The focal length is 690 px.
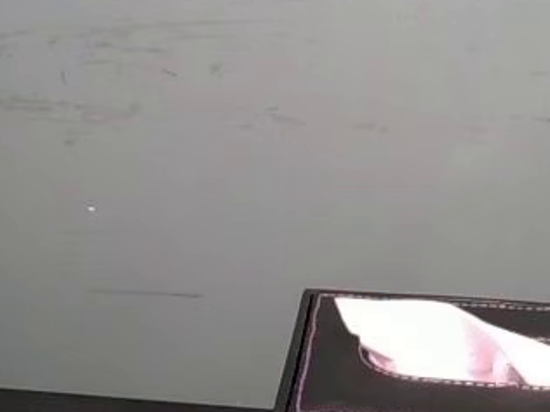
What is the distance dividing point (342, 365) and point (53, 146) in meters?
0.463

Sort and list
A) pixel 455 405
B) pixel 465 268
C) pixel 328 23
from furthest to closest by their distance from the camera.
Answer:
pixel 465 268 → pixel 328 23 → pixel 455 405

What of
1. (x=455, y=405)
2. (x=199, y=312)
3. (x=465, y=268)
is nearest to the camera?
(x=455, y=405)

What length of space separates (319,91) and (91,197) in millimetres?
246

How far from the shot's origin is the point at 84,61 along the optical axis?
0.635 m

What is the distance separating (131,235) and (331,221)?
0.654 ft

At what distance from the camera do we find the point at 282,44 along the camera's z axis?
610mm

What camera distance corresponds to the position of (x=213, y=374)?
2.355 feet

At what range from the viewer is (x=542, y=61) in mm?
589

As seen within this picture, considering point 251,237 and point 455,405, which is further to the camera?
point 251,237

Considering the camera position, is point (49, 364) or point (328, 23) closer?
point (328, 23)

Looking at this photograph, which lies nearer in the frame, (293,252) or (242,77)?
(242,77)

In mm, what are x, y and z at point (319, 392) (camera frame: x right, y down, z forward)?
(18, 75, 272)

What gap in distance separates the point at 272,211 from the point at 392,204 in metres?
0.111

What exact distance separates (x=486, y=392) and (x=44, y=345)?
0.576 meters

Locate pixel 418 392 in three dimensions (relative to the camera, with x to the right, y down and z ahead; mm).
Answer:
(57, 75, 274)

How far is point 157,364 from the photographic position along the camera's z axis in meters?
0.723

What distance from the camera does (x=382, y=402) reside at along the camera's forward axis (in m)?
0.267

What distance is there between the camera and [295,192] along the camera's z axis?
648 millimetres

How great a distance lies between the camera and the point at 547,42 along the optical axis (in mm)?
585

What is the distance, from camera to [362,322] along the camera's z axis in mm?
300

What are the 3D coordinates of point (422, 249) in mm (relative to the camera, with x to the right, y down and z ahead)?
(136, 42, 649)

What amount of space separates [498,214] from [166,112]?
1.038 ft
